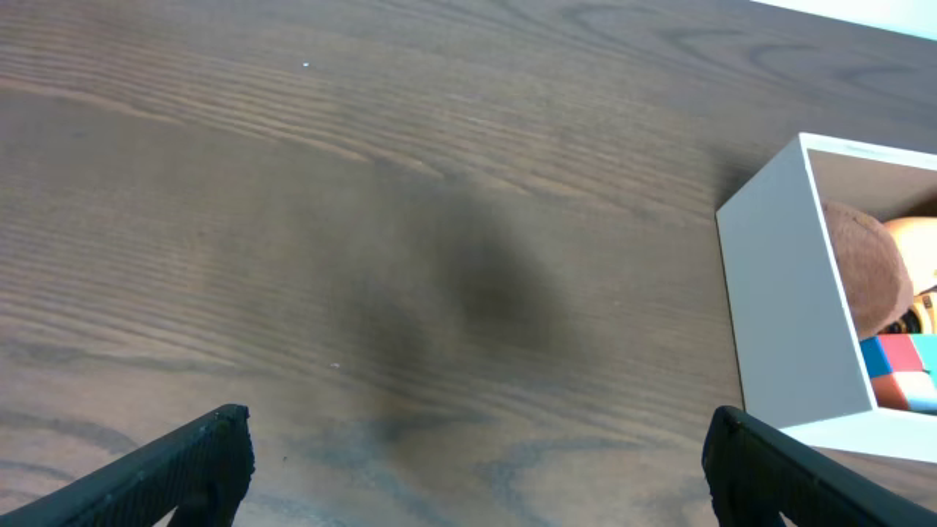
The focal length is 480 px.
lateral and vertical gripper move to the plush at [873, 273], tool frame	Right 255mm / down 64mm.
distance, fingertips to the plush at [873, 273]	328mm.
